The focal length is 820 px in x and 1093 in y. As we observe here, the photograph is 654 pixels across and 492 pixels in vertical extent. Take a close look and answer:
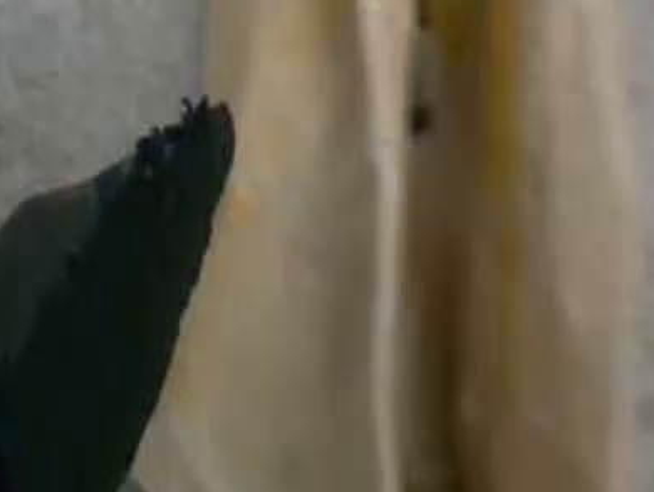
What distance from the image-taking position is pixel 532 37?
0.15 m

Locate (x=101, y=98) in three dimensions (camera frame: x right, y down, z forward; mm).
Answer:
(-49, -25, 195)

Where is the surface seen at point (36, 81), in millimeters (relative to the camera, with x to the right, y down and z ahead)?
(-62, -27, 193)

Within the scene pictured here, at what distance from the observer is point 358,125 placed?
0.509 ft

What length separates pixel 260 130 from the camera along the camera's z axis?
162 millimetres

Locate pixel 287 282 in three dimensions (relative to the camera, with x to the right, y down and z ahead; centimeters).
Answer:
(-0.7, 0.5, 16.2)

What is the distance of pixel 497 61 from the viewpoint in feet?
0.50

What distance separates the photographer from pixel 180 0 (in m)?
0.20

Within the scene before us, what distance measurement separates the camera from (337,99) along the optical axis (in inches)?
6.21

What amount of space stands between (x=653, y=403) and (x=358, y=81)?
0.12 metres

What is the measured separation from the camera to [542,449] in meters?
0.15

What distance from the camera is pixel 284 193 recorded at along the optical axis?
0.16 meters

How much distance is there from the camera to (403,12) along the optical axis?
15.4 cm
